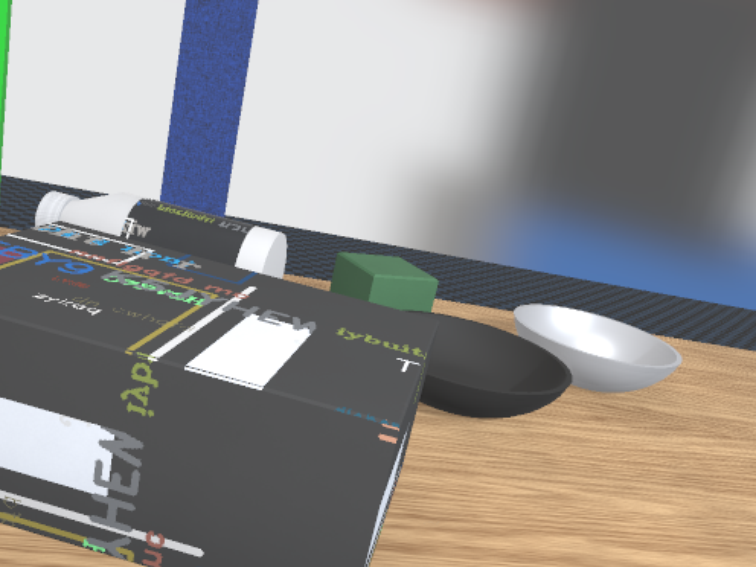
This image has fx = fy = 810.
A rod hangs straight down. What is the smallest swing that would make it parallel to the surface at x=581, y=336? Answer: 40°
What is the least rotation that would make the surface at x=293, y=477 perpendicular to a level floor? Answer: 0°
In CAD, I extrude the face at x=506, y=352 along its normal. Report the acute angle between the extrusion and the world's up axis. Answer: 54°
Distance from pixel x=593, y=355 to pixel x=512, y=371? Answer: 4 cm
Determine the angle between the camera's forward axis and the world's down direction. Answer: 76°
